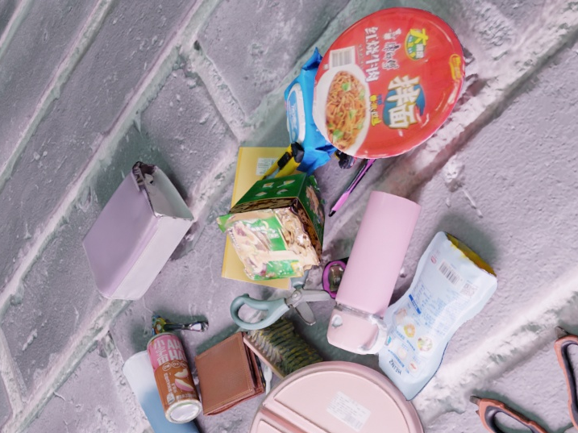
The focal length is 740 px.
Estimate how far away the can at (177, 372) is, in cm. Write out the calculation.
Endpoints: (159, 333), (187, 422)
True size ≈ 14.8 cm
Size in the image = sqrt((187 - 159)^2 + (422 - 333)^2) = 93 px
Depth = focal length * true size / size in the image = 740 * 14.8 / 93 = 117.8 cm
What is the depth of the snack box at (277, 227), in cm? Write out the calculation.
Endpoints: (272, 177), (272, 280)
True size ≈ 13.9 cm
Size in the image = 280 - 177 = 103 px
Depth = focal length * true size / size in the image = 740 * 13.9 / 103 = 99.9 cm
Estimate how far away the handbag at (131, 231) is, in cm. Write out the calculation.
Endpoints: (172, 182), (98, 290)
True size ≈ 22.0 cm
Size in the image = sqrt((172 - 98)^2 + (290 - 182)^2) = 131 px
Depth = focal length * true size / size in the image = 740 * 22.0 / 131 = 124.3 cm
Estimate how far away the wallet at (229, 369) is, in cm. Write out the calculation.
Endpoints: (197, 386), (257, 358)
True size ≈ 10.1 cm
Size in the image = sqrt((257 - 197)^2 + (386 - 358)^2) = 66 px
Depth = focal length * true size / size in the image = 740 * 10.1 / 66 = 113.2 cm
